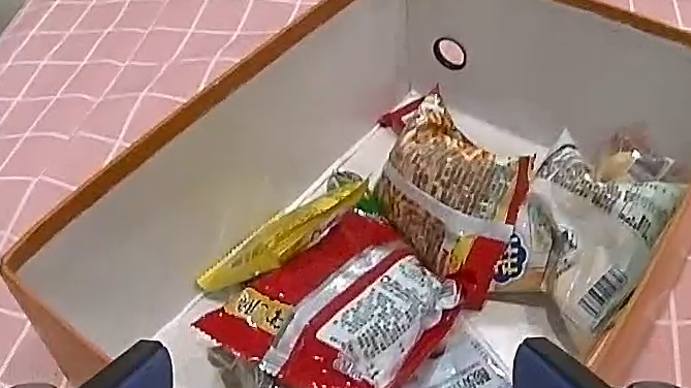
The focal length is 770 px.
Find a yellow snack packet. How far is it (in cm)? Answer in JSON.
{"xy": [294, 228], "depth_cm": 35.7}
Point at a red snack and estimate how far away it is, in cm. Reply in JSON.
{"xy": [346, 317], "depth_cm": 31.2}
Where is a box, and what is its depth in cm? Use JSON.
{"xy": [535, 60], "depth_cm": 42.8}
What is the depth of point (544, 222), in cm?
36.6
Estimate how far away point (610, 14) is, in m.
0.38
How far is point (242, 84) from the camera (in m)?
0.36
